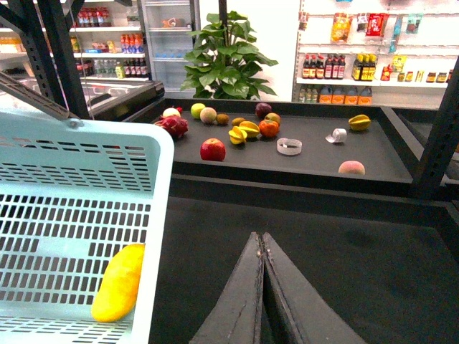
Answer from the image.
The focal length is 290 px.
How should I move — left/right, up/down — so the gripper aims at the mango at (x=118, y=282)?
Shift it 17.8 cm to the left and 28.7 cm down.
How far forward is the basket at (x=71, y=135), measured from the fingertips along where the gripper points?
Still 27.2 cm.
Going 10 cm along the direction the fingers point: short of the mango at (x=118, y=282) still? (yes/no)
yes
quick check: the basket at (x=71, y=135) left or right of the tool tip
Left, I think.
